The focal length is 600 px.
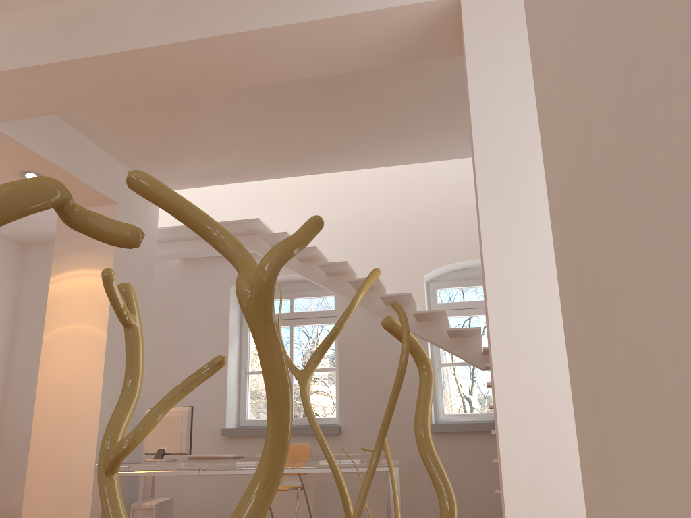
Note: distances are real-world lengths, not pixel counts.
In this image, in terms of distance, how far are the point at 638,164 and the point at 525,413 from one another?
2.33 m

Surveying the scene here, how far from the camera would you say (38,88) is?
144 inches

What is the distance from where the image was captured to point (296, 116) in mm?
4814

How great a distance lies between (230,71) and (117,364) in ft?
9.81

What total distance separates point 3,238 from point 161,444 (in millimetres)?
4321

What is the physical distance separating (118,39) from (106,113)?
151cm

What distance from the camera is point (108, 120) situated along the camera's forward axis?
4.82 metres

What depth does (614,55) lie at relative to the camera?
231mm

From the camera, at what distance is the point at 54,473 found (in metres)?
4.91

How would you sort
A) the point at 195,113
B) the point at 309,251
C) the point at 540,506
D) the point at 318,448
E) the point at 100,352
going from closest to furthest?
the point at 540,506 → the point at 195,113 → the point at 100,352 → the point at 309,251 → the point at 318,448

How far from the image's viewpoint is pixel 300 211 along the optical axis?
23.6 feet

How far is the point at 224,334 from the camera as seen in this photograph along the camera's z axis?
698 centimetres

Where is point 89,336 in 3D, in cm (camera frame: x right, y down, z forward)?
(-222, 67, 518)

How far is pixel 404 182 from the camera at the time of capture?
23.0ft

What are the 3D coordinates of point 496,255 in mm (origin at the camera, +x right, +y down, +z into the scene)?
(648, -16, 2560)

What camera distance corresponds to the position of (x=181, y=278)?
287 inches

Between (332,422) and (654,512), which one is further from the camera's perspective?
(332,422)

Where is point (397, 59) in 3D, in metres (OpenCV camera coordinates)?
(0.30, -1.14, 3.44)

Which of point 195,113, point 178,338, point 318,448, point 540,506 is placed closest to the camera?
point 540,506

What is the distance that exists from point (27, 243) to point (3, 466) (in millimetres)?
2767

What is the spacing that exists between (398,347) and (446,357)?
214 centimetres

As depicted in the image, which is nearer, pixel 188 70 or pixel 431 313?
pixel 188 70

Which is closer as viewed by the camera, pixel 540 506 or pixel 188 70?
pixel 540 506
